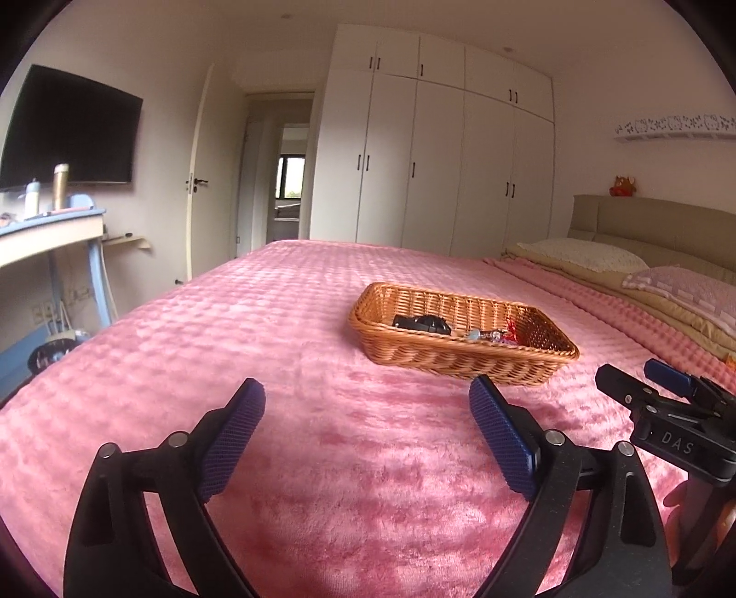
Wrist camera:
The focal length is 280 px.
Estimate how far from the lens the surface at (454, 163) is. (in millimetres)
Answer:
That's 1998mm.
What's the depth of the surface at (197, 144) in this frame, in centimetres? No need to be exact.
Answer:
The depth is 166cm.
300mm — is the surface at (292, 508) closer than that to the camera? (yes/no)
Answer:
Yes
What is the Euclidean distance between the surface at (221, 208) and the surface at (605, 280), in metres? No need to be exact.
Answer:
Looks like 2.95m.
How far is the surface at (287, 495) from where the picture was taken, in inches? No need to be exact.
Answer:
6in from the camera.
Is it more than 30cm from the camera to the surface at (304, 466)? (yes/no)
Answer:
No
